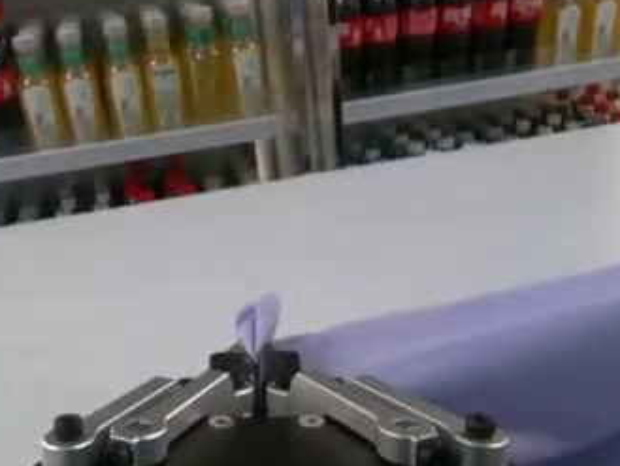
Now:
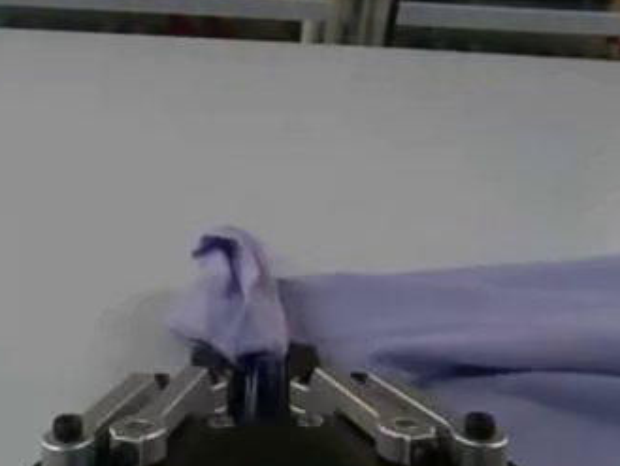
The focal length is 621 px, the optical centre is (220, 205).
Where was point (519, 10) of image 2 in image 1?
[455, 87]
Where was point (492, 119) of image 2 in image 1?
[468, 228]
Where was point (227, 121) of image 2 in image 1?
[204, 295]
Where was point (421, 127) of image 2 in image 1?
[400, 254]
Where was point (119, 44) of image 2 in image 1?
[79, 226]
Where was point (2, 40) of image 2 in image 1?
out of view
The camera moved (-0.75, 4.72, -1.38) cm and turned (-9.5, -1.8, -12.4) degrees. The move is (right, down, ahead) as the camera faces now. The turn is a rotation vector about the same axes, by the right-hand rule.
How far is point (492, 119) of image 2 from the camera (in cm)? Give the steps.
Same point in image 1: (468, 228)
Lens distortion: small
Corrected for the turn = (468, 228) rotated by (9.5, 1.8, 12.4) degrees = (491, 181)
Disparity in y = 181 − 119 = 62 px
Pixels from centre = 181 − 205 = -24 px
Depth = (focal length × move down − pixels from centre × move ahead) / disparity = (621 × 4.72 − (-24) × (-1.38)) / 62 = (2931.12 − 33.12) / 62 = 2898 / 62 = 46.7 cm
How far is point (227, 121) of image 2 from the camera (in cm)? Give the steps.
Same point in image 1: (204, 295)
Lens distortion: small
Corrected for the turn = (204, 295) rotated by (9.5, 1.8, 12.4) degrees = (216, 189)
Disparity in y = 189 − 121 = 68 px
Pixels from centre = 189 − 205 = -16 px
Depth = (focal length × move down − pixels from centre × move ahead) / disparity = (621 × 4.72 − (-16) × (-1.38)) / 68 = (2931.12 − 22.08) / 68 = 2909.04 / 68 = 42.8 cm
